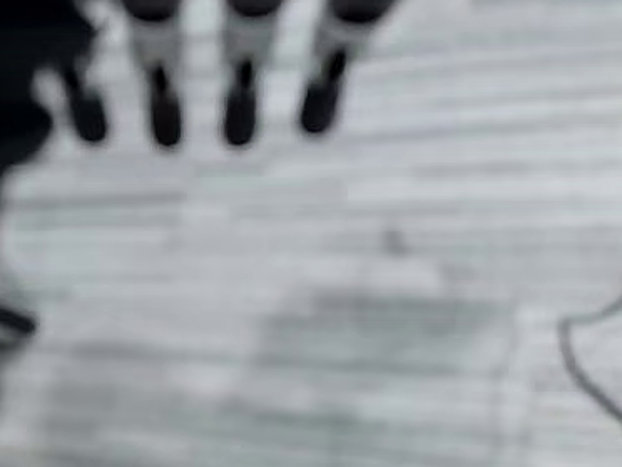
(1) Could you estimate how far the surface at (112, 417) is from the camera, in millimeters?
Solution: The surface at (112, 417) sits about 584 millimeters away.
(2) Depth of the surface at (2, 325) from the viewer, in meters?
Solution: The surface at (2, 325) sits about 0.584 meters away.
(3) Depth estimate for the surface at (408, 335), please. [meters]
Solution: Roughly 0.585 meters from the viewpoint.
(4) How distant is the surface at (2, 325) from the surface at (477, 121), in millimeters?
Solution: roughly 620 millimeters
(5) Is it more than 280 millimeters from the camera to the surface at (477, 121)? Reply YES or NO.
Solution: YES
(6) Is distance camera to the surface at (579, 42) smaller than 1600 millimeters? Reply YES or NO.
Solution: YES
